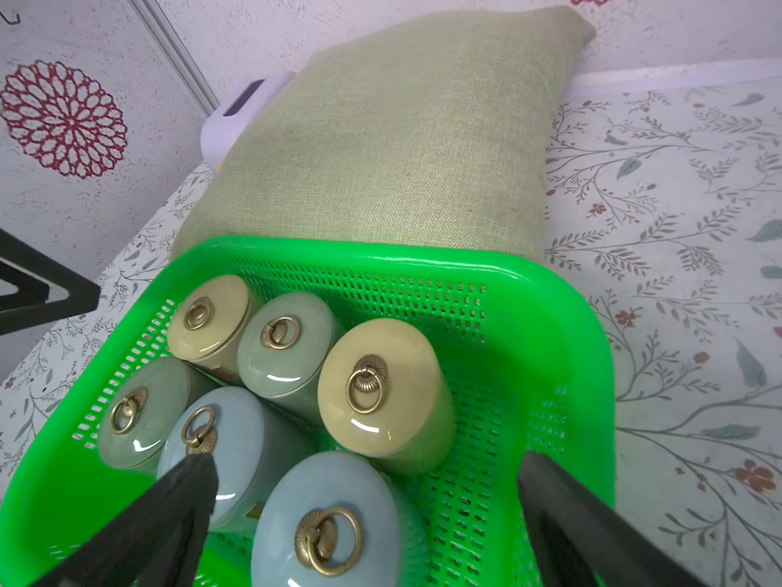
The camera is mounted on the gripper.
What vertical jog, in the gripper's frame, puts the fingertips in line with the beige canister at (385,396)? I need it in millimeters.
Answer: Down 45 mm.
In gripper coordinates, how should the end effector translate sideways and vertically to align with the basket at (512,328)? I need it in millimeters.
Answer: Right 100 mm; down 38 mm.
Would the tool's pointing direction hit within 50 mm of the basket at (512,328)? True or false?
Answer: False.
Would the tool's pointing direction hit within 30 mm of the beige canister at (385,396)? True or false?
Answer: False.
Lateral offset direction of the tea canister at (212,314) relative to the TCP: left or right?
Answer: Left.
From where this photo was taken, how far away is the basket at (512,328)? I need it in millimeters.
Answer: 228 mm.
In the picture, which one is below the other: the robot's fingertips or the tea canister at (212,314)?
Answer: The robot's fingertips.
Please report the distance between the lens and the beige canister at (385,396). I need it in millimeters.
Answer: 184 mm.
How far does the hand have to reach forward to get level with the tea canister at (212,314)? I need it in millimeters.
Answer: 175 mm.
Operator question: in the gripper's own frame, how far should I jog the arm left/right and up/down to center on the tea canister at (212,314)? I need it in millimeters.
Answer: Left 133 mm; down 55 mm.
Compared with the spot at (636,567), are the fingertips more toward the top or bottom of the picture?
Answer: Top.
